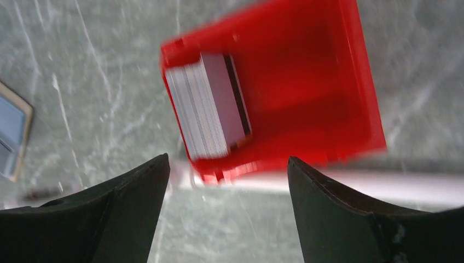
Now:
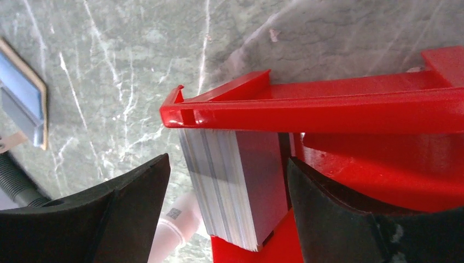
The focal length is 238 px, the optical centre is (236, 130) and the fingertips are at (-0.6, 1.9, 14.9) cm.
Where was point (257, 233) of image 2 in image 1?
[225, 133]
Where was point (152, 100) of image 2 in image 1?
[137, 91]
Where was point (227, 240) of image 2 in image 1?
[206, 155]
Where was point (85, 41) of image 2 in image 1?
[81, 58]
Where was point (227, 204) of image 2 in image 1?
[202, 118]
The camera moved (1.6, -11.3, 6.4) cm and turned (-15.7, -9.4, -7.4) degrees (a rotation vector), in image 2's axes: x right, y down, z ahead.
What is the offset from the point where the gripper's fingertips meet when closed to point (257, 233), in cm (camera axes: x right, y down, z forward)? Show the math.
In image 1: (225, 133)
Lens distortion: small
Corrected for the turn = (225, 133) rotated by (15.7, 9.4, 7.4) degrees = (269, 67)
Disparity in y = 67 - 233 = -166 px
Pixels from centre = 67 - 130 = -63 px
Depth = (focal length · move down - pixels from centre · move ahead) / disparity = (238 · (-11.3) - (-63) · 6.4) / (-166) = (-2689.4 - (-403.2)) / (-166) = -2286.2 / (-166) = 13.8 cm
Right of the camera = (x - centre x) · depth / focal length = (257 - 236) · 13.8 / 238 = 1.2 cm
Down from the camera = (y - centre y) · depth / focal length = (233 - 130) · 13.8 / 238 = 6.0 cm
Offset = (right, down, depth) - fingertips = (1.2, 6.0, 13.8) - (-0.6, 1.9, 14.9) = (1.8, 4.1, -1.1) cm
Between the fingers? no
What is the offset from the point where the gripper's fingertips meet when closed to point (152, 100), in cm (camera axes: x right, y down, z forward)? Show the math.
In image 1: (137, 91)
Lens distortion: small
Corrected for the turn = (137, 91) rotated by (15.7, 9.4, 7.4) degrees = (184, 12)
Disparity in y = 12 - 100 = -88 px
Pixels from centre = 12 - 130 = -118 px
Depth = (focal length · move down - pixels from centre · move ahead) / disparity = (238 · (-11.3) - (-118) · 6.4) / (-88) = (-2689.4 - (-755.2)) / (-88) = -1934.2 / (-88) = 22.0 cm
Right of the camera = (x - centre x) · depth / focal length = (152 - 236) · 22.0 / 238 = -7.8 cm
Down from the camera = (y - centre y) · depth / focal length = (100 - 130) · 22.0 / 238 = -2.8 cm
Offset = (right, down, depth) - fingertips = (-7.8, -2.8, 22.0) - (-0.6, 1.9, 14.9) = (-7.2, -4.7, 7.1) cm
Between the fingers? no
